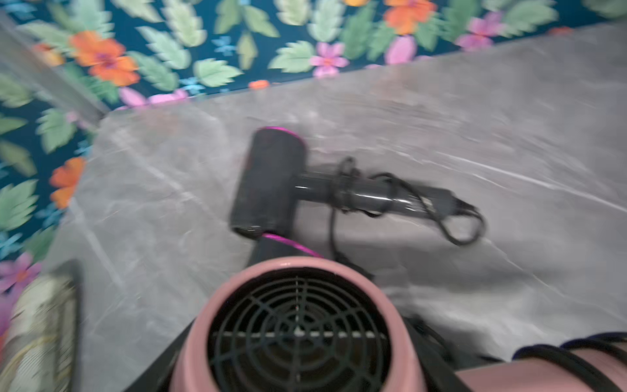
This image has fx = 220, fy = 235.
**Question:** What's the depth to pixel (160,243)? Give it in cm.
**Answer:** 29.4 centimetres

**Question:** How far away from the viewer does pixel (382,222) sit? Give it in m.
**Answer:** 0.262 metres

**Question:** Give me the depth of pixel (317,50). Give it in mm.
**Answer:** 361 millimetres

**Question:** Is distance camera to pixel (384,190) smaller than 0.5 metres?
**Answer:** yes

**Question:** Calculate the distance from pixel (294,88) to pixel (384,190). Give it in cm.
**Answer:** 25.0 centimetres

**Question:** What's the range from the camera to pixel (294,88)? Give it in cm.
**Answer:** 38.4 centimetres

